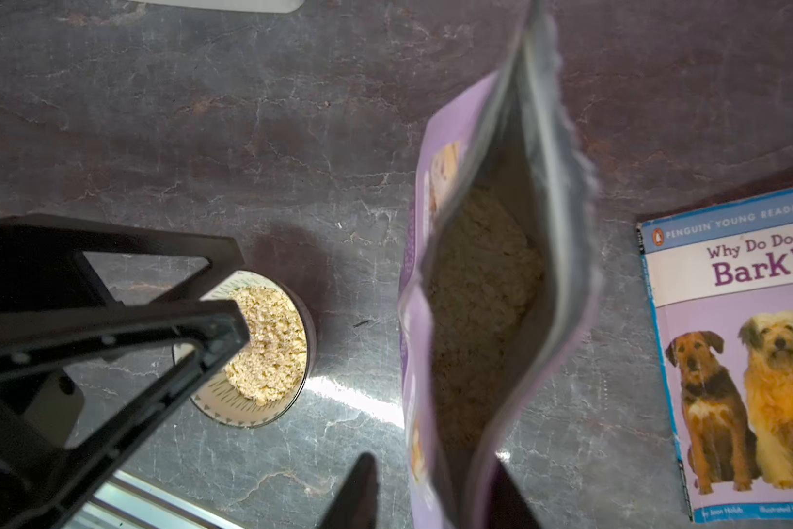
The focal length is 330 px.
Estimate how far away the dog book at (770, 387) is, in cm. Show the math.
Real size ≈ 23.0 cm
Edges: (765, 194), (774, 518)
Size in pixels = √((774 − 765)² + (518 − 194)²) = 324 px
Distance from the camera = focal length × real size / size in pixels = 330 × 23.0 / 324 = 23.4 cm
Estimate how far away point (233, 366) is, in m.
0.273
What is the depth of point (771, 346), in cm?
24.4
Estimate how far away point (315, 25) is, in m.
0.296
